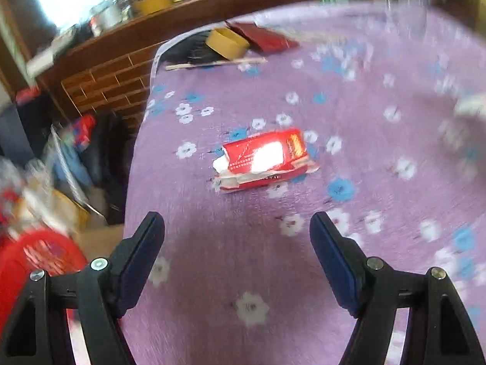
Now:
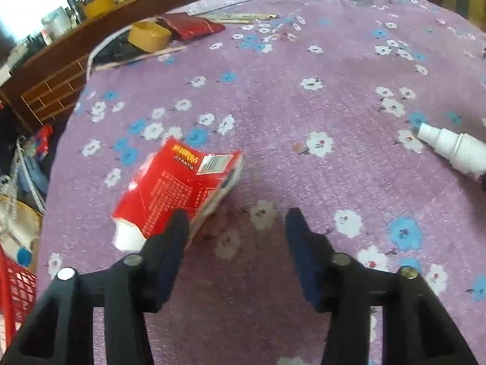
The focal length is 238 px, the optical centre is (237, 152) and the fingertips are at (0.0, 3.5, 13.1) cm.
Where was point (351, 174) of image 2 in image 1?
[430, 193]
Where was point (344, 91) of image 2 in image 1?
[419, 123]
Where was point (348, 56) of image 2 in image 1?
[416, 90]
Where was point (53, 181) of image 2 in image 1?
[138, 178]
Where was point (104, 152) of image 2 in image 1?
[203, 156]
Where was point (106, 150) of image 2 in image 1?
[205, 155]
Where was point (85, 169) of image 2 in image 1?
[183, 171]
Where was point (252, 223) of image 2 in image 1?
[366, 229]
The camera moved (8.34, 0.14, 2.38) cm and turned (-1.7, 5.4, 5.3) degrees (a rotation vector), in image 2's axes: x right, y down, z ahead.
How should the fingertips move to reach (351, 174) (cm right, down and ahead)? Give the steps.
In image 1: (430, 193)
Lens distortion: too large to triangulate
Depth by eye: about 15.8 cm
Right of the camera: about 8.2 cm
Down from the camera: about 1.6 cm
Offset = (right, down, depth) - fingertips = (8.2, 1.6, 15.8) - (0.0, 3.5, 13.1) = (8.2, -1.9, 2.7) cm
Is that point where the fingertips would close? no
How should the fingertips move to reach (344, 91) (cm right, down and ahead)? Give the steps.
In image 1: (419, 123)
Lens distortion: too large to triangulate
Depth by eye: about 21.8 cm
Right of the camera: about 10.9 cm
Down from the camera: about -6.2 cm
Offset = (right, down, depth) - fingertips = (10.9, -6.2, 21.8) - (0.0, 3.5, 13.1) = (10.9, -9.7, 8.7) cm
Is that point where the fingertips would close? no
